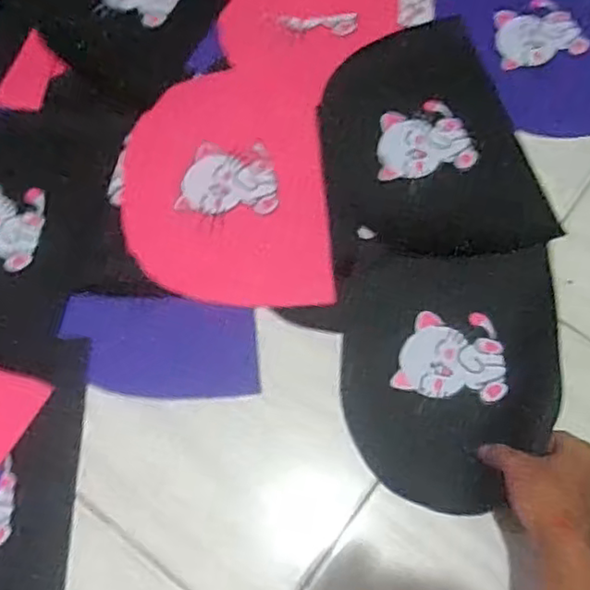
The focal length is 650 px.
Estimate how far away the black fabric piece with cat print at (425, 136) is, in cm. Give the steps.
Endpoints: (330, 227), (561, 227)
Actual size ≈ 24.7 cm
Size in pixels = 561 - 330 = 231 px
Depth = focal length * actual size / size in pixels = 650 * 24.7 / 231 = 69.5 cm
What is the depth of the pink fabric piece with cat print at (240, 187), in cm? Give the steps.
Endpoints: (232, 68), (232, 305)
Actual size ≈ 24.6 cm
Size in pixels = 305 - 68 = 237 px
Depth = focal length * actual size / size in pixels = 650 * 24.6 / 237 = 67.5 cm
